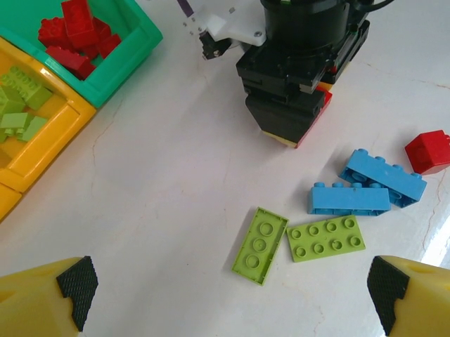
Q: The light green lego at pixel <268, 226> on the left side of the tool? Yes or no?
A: no
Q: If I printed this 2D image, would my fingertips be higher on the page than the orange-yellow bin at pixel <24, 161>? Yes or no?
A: no
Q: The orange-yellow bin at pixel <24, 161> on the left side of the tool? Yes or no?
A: yes
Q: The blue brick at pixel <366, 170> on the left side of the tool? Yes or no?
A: no
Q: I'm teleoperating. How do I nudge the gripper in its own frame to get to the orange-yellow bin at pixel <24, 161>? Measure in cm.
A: 21.5 to the left, 4.6 down and 19.3 forward
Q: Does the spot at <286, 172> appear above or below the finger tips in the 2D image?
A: above
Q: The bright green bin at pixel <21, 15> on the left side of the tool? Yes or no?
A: yes
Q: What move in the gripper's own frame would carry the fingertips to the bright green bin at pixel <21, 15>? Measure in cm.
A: 26.3 to the left, 9.6 up and 32.6 forward
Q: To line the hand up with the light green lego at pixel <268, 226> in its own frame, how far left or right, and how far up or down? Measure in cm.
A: 3.8 to the right and 9.1 down
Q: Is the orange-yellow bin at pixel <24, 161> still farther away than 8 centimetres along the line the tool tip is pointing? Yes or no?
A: yes
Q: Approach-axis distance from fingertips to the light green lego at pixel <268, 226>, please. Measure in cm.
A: 14.3
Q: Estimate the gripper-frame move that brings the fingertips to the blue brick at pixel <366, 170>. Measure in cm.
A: 12.1 to the right, 3.4 down and 14.8 forward
